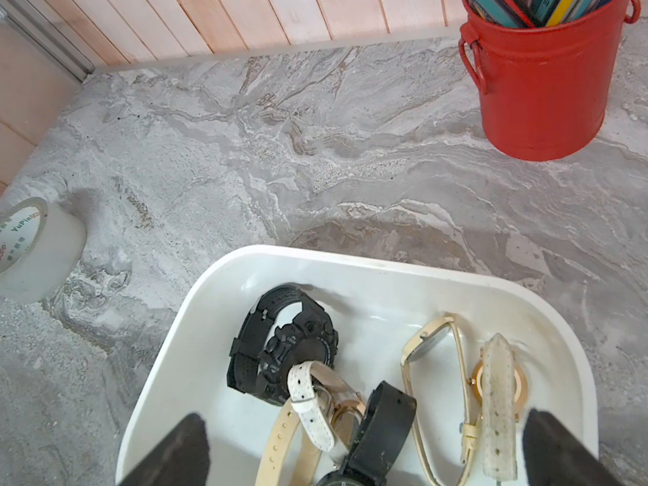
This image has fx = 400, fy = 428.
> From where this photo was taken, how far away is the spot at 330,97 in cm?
42.6 centimetres
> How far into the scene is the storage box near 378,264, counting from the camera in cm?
24.1 centimetres
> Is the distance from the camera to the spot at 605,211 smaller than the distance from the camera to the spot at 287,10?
yes
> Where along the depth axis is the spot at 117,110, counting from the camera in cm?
61.1 centimetres
